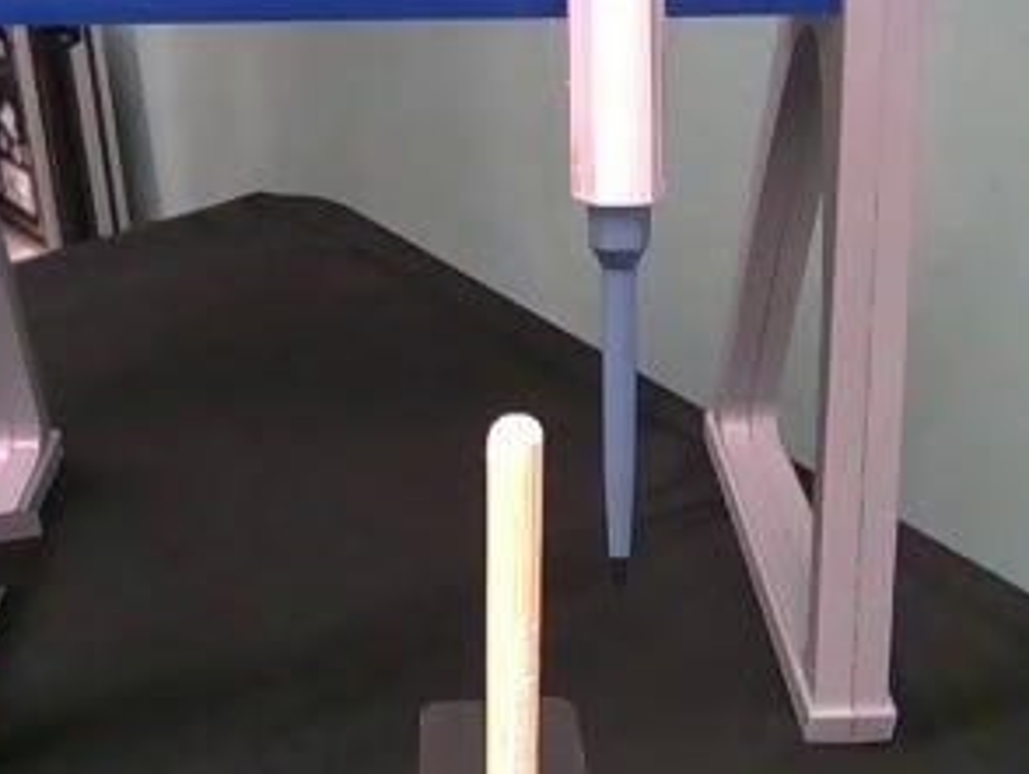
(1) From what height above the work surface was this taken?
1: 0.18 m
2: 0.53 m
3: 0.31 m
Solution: 3
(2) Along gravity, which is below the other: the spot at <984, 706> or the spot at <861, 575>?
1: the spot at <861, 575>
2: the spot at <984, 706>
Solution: 2
